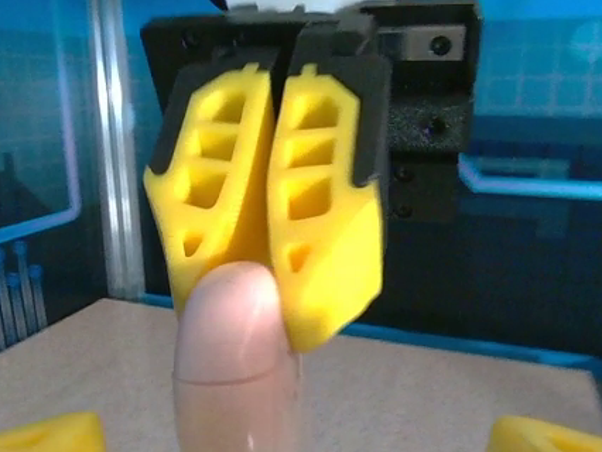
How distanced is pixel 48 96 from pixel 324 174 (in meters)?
0.739

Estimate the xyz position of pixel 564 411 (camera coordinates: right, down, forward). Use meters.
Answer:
(0.273, 0.193, 0.568)

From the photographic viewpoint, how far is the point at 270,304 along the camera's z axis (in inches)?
4.20

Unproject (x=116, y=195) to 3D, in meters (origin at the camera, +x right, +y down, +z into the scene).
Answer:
(-0.293, -0.048, 0.867)

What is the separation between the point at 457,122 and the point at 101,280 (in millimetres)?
813

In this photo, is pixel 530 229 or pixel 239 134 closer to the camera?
pixel 239 134

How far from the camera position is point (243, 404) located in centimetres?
9.9

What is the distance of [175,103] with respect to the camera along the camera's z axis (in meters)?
0.142

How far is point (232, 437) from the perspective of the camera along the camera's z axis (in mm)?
99

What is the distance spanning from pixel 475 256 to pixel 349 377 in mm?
238

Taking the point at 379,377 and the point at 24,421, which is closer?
the point at 24,421

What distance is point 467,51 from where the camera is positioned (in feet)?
0.521

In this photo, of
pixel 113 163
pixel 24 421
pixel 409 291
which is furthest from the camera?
pixel 113 163

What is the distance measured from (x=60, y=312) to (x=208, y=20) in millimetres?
739

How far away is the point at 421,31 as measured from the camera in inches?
6.13

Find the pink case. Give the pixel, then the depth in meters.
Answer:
(238,399), 0.098 meters

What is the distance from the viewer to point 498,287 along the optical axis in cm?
72.4

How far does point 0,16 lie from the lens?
670 millimetres
